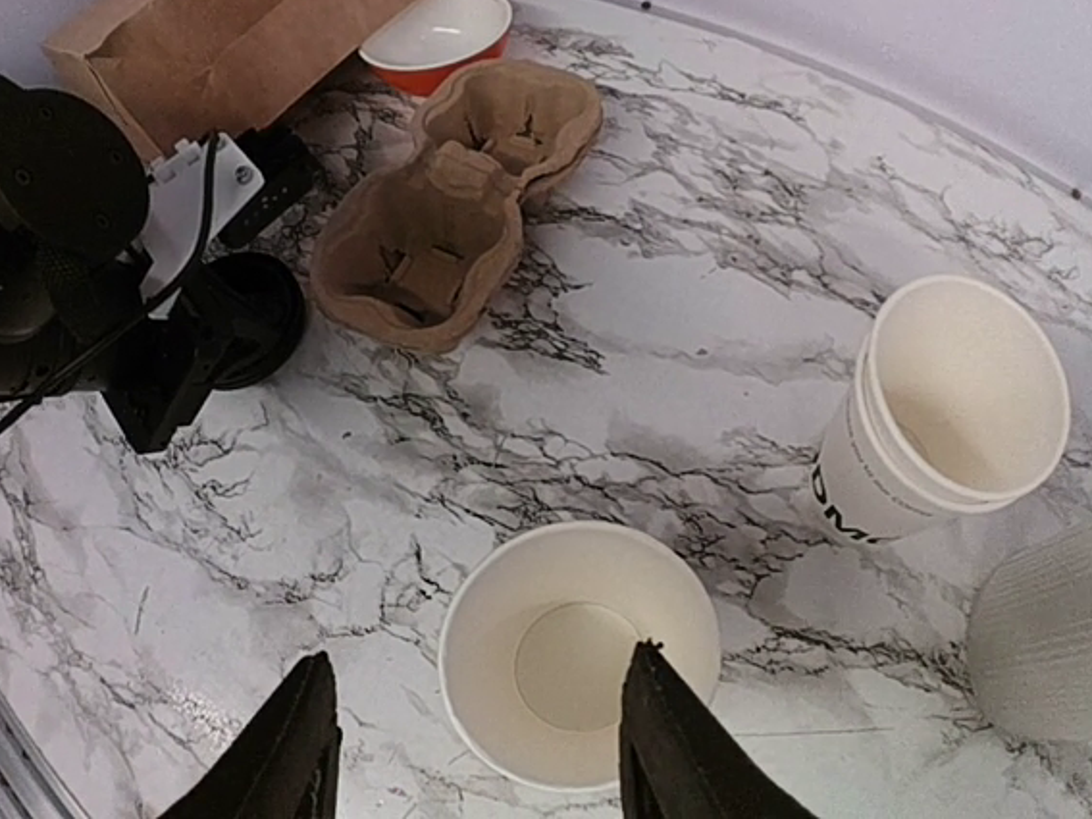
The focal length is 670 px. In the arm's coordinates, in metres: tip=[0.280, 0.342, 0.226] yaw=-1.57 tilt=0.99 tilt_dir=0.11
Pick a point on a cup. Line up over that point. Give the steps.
Cup: at (546, 627)
Going straight down, the gripper lands at: (553, 697)
Offset right in the image ≈ -0.003 m
Offset up in the image ≈ 0.034 m
Image right, in the arm's axes = (cos(yaw), sin(yaw)) = (cos(-1.57), sin(-1.57)) = (0.001, -1.000)
Image up, in the arm's axes = (-sin(yaw), cos(yaw)) = (1.000, 0.001)
Move = offset right · image right + offset up · image up = -0.003 · (0.001, -1.000) + 0.034 · (1.000, 0.001) = (0.034, 0.003) m
Target = tip + move = (0.280, 0.342) + (0.034, 0.003) = (0.314, 0.345) m
Distance to move = √(0.034² + 0.003²) = 0.034 m
Already lined up (within 0.02 m)? 0.034 ≥ 0.02, so no
